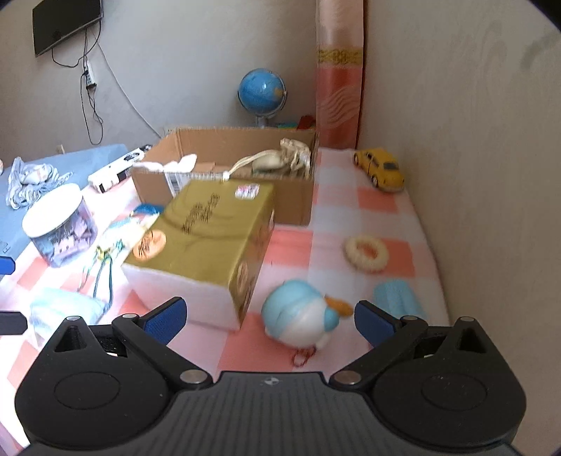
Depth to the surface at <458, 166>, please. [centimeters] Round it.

Around 21 cm.

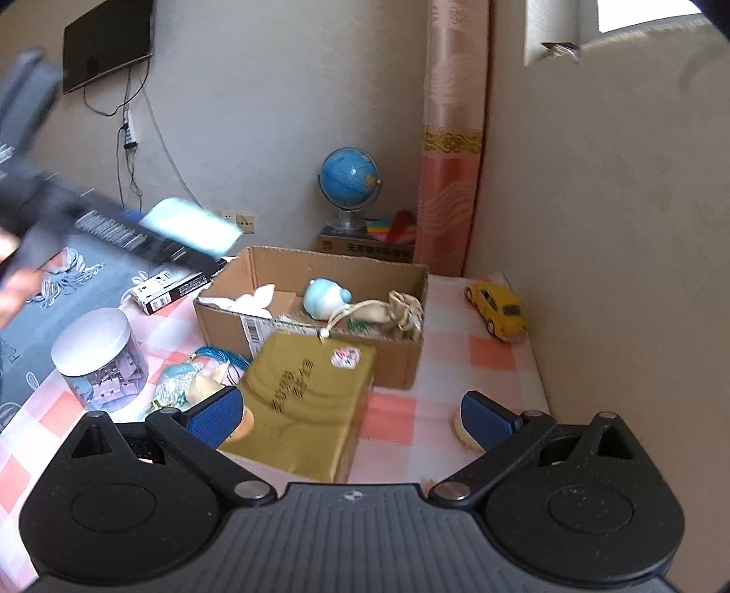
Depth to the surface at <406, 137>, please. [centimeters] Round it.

Around 110 cm.

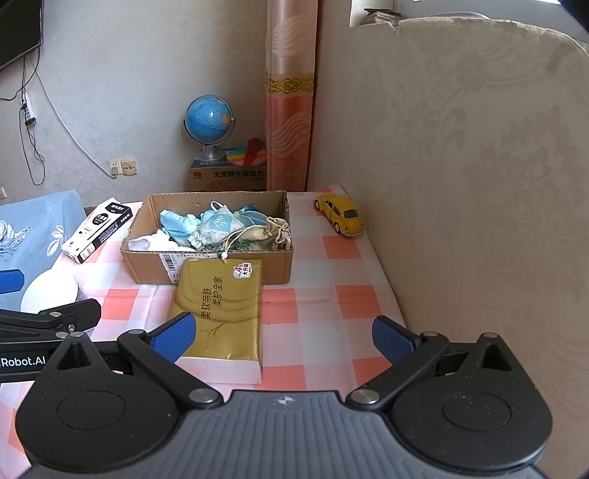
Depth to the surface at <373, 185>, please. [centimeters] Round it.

Around 43 cm.

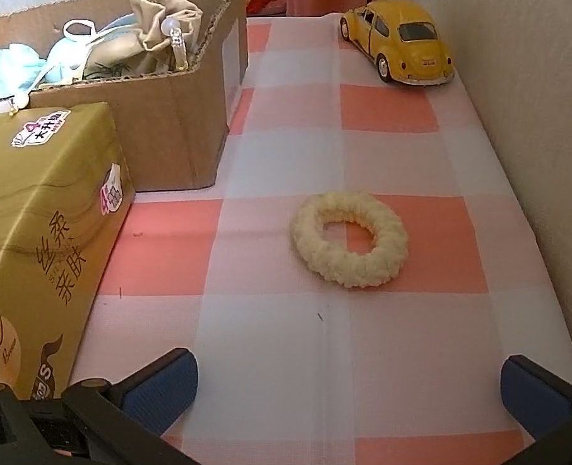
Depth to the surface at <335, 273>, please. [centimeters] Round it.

Around 17 cm.

